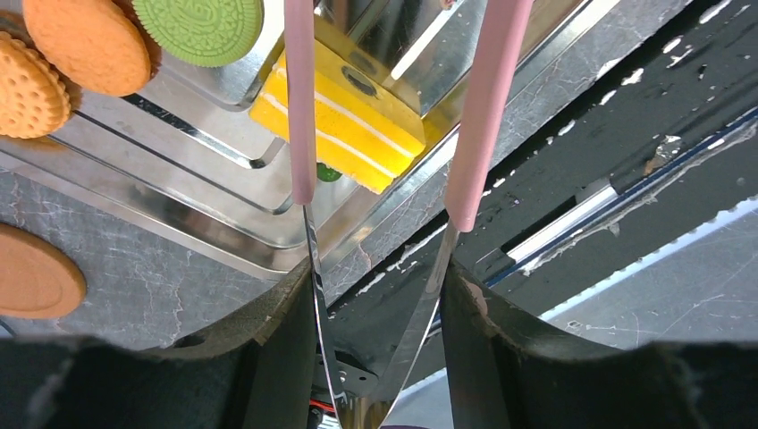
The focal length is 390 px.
Question: If the image is turned a quarter turn counterclockwise, does the yellow wedge cake end up lower or higher than the orange biscuit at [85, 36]? Answer in JSON.
Answer: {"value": "higher"}

Question: Suppose the orange biscuit gets packed so it sits right over the yellow wedge cake. In the photo, does the orange biscuit move right or left? Answer in JSON.
Answer: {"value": "right"}

